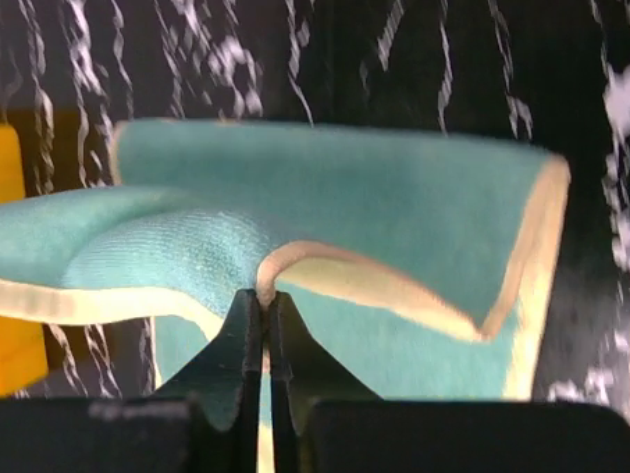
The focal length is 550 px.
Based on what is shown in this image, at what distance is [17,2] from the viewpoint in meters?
0.388

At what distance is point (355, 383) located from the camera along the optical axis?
8.6 centimetres

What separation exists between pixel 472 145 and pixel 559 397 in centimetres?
11.8

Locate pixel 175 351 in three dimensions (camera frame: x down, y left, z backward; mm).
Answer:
(80, 97, -373)

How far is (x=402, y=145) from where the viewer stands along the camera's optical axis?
0.259 m

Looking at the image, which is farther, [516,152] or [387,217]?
[387,217]

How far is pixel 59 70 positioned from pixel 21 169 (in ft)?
0.318

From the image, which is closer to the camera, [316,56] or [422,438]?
[422,438]

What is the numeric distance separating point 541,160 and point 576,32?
5.0 centimetres

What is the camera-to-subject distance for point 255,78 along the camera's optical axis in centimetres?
29.4

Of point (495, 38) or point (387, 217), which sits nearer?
point (495, 38)

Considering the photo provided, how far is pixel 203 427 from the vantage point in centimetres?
4.0

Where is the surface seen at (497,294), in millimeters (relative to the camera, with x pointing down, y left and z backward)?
(25, -80, -246)

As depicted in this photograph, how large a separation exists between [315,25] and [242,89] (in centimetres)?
5.5

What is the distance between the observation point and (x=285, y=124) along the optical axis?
0.952 ft

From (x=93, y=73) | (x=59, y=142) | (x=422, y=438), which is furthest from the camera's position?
(x=59, y=142)

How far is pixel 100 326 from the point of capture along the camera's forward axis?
416mm

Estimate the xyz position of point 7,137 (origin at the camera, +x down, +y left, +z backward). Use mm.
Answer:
(-79, 244, -412)

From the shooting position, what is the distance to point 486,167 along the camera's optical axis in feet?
0.788

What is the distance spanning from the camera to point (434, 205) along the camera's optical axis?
0.834 feet

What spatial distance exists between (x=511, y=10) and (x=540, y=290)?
11.7 centimetres

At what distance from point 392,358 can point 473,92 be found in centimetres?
13.6

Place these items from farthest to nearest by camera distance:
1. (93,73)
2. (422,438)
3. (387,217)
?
(93,73), (387,217), (422,438)
